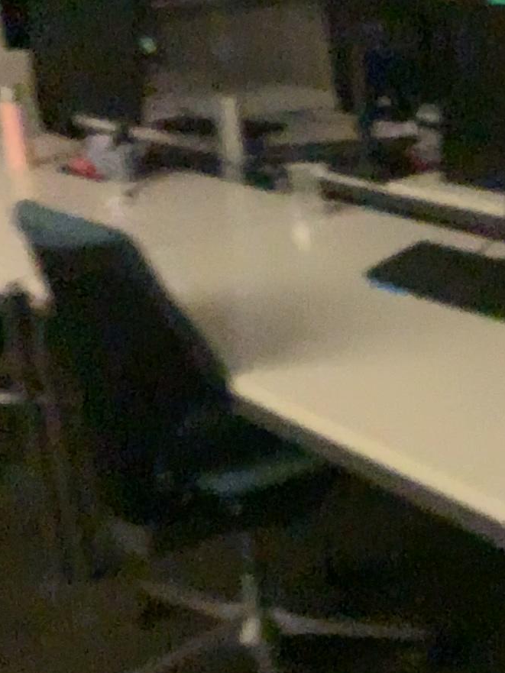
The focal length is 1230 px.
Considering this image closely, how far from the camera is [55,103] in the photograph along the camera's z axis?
373 centimetres

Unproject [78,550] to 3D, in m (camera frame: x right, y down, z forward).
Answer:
(-0.40, 0.49, 2.89)

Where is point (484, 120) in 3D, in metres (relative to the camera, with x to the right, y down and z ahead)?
(0.44, -0.40, 2.29)

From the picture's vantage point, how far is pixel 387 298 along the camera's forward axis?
2.23m

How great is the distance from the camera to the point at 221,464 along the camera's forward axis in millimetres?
2273

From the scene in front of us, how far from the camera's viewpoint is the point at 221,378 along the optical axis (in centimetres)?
198

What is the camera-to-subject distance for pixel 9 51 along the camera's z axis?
14.5 feet

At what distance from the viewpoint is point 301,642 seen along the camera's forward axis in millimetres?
2445

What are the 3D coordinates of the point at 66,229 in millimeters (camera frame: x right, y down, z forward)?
(-285, -165, 1940)

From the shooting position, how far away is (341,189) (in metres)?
3.03

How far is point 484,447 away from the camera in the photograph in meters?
1.63

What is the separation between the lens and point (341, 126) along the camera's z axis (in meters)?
3.69
